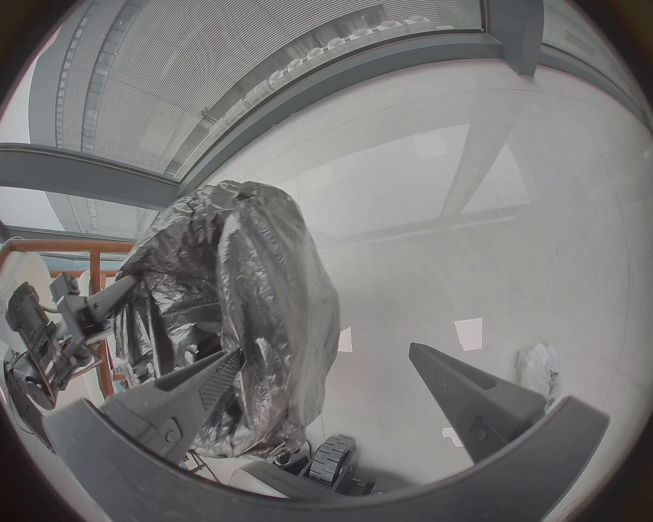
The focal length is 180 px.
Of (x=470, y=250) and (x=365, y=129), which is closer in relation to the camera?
(x=470, y=250)

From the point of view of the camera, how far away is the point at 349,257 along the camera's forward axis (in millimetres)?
340

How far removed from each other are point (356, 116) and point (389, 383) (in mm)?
583

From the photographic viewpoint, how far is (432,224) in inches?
10.64

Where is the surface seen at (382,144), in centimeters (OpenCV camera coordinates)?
(11.8, -24.2, 31.3)

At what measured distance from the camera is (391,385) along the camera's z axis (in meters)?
0.283

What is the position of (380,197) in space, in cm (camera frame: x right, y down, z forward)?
(10.4, -12.1, 31.5)

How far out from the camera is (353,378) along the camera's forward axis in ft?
1.049

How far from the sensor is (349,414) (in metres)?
0.316

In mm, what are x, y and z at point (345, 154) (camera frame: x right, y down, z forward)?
(45, -236, 350)

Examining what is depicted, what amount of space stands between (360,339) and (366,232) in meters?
0.205

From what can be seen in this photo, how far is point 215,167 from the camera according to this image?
0.626 meters

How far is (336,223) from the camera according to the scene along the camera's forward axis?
35.4 centimetres

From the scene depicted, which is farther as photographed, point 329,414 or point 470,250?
point 329,414

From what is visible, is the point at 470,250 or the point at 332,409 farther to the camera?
the point at 332,409

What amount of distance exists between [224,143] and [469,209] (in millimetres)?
783

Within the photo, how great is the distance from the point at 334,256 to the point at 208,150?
2.455 ft

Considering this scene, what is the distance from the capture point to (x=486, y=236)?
0.225m

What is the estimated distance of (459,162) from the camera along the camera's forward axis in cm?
24.4

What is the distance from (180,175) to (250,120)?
0.532 m

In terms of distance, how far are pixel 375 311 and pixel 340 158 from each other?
1.073ft
